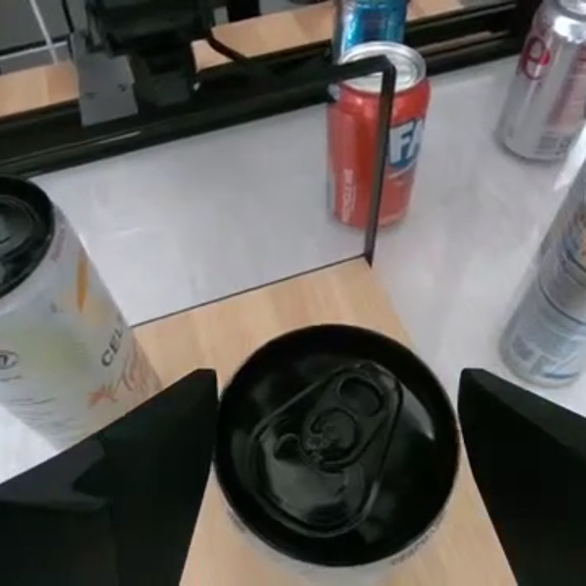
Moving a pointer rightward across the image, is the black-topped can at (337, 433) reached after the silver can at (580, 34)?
no
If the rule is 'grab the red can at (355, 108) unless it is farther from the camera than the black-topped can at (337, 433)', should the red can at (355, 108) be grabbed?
no
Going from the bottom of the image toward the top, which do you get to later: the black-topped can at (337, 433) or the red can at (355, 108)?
the red can
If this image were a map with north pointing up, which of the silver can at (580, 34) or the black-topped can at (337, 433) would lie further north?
the silver can
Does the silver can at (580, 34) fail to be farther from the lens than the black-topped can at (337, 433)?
no
